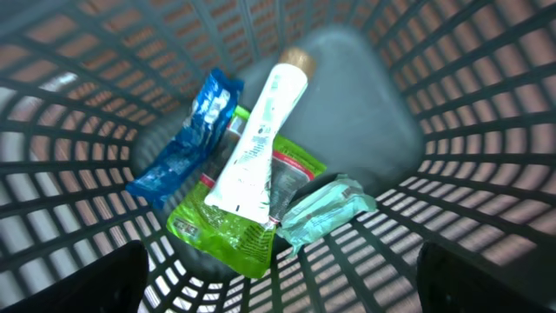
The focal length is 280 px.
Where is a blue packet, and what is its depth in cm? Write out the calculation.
Pixel: (188, 149)
Opposite edges: (146, 199), (234, 80)
Apparent span = sqrt((234 - 146)**2 + (199 - 80)**2) = 148 px
True span ~ 18.5 cm
Distance = focal length * true span / apparent span = 280 * 18.5 / 148 = 35.0 cm
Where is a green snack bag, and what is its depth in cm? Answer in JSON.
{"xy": [222, 234], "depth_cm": 34.5}
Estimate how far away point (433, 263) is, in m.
0.081
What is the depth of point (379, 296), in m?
0.194
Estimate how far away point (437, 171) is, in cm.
31.8
